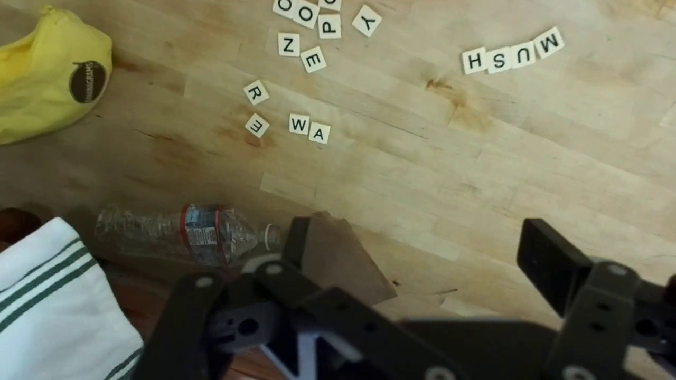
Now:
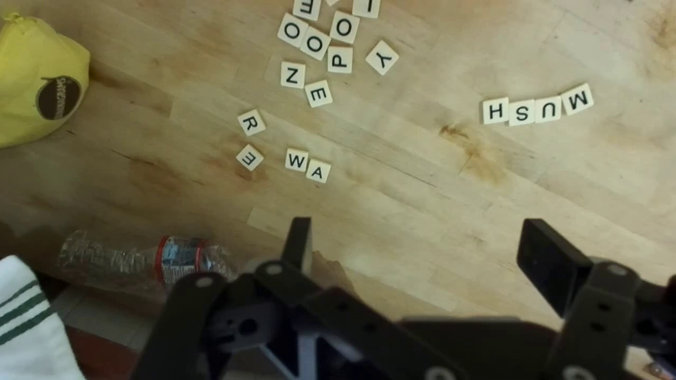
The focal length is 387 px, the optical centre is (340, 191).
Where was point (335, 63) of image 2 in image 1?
[325, 30]
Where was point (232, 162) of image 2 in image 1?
[241, 131]
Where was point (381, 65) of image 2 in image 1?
[366, 28]
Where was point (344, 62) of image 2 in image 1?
[333, 27]
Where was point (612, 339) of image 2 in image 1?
on the gripper
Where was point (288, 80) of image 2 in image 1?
[285, 49]
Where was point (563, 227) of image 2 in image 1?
[550, 169]
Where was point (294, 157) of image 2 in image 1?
[297, 121]
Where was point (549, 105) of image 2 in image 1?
[523, 51]
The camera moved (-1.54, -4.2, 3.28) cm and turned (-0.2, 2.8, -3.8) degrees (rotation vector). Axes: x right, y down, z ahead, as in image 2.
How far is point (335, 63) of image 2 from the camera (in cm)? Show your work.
Same point in image 1: (325, 30)
Lens distortion: small
With the camera's turn undone = (325, 30) rotated by (0.2, -2.8, 3.8) degrees = (317, 27)
Disparity in y = 27 - 63 = -36 px
Pixels from centre = 27 - 191 = -164 px
Depth = (focal length × move down - pixels from centre × move ahead) / disparity = (387 × (-4.2) - (-164) × 3.28) / (-36) = (-1625.4 - (-537.92)) / (-36) = -1087.48 / (-36) = 30.2 cm
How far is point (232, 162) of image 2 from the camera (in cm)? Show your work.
Same point in image 1: (241, 131)
Lens distortion: small
With the camera's turn undone = (241, 131) rotated by (0.2, -2.8, 3.8) degrees = (225, 122)
Disparity in y = 122 - 162 = -40 px
Pixels from centre = 122 - 191 = -69 px
Depth = (focal length × move down - pixels from centre × move ahead) / disparity = (387 × (-4.2) - (-69) × 3.28) / (-40) = (-1625.4 - (-226.32)) / (-40) = -1399.08 / (-40) = 35.0 cm
